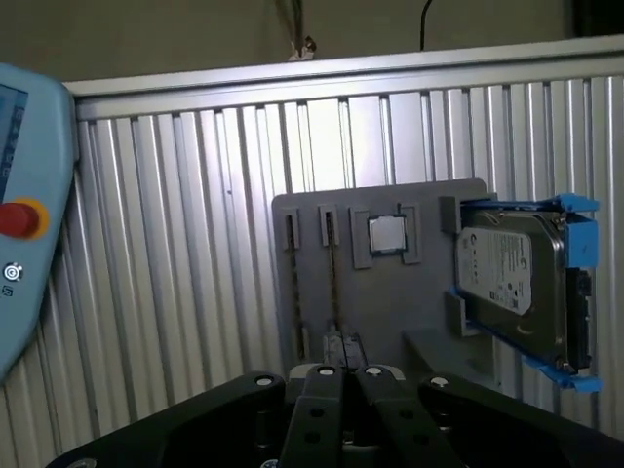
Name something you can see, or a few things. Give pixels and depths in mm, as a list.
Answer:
- red button (19, 219): 318 mm
- grey fixture tray (419, 303): 377 mm
- ram (331, 278): 368 mm

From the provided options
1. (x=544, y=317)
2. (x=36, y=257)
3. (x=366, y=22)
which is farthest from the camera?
(x=366, y=22)

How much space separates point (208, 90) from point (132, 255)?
0.575ft

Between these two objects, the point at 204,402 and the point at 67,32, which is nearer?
the point at 204,402

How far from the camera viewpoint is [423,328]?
37.9cm

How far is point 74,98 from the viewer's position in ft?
1.178

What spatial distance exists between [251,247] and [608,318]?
14.64 inches

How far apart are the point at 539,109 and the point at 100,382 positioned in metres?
0.510

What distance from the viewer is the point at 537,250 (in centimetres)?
24.5

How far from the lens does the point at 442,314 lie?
0.378 m

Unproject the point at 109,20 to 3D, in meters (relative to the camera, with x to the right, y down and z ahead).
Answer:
(-0.565, -0.606, 1.060)

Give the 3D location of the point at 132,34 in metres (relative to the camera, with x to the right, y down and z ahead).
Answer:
(-0.504, -0.569, 1.063)

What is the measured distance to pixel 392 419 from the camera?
8.4 cm

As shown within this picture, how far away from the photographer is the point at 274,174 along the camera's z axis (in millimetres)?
369

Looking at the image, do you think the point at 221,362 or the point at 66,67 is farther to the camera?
the point at 66,67

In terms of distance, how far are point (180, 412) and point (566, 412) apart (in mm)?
451

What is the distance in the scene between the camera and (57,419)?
1.265 ft

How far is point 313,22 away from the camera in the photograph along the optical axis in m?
1.015
